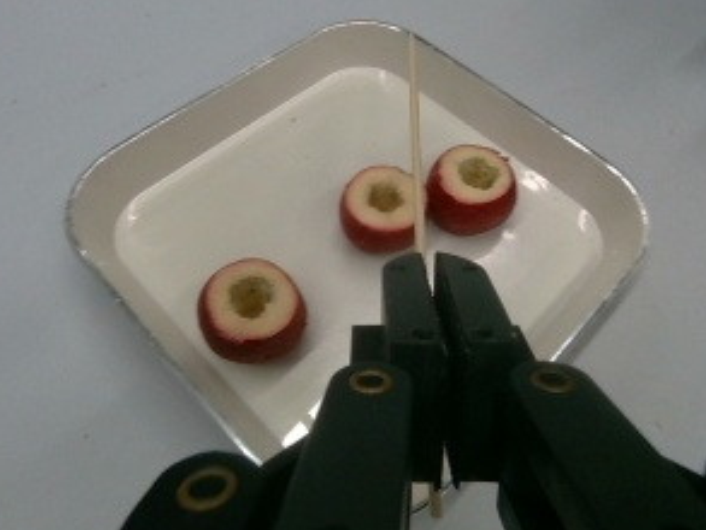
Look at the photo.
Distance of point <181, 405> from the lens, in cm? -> 15.5
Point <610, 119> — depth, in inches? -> 8.6
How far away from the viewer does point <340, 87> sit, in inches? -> 8.6
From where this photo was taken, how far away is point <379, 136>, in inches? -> 8.1
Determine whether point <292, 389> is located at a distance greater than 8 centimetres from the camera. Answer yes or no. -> Yes
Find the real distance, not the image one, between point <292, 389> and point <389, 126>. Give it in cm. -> 11.1
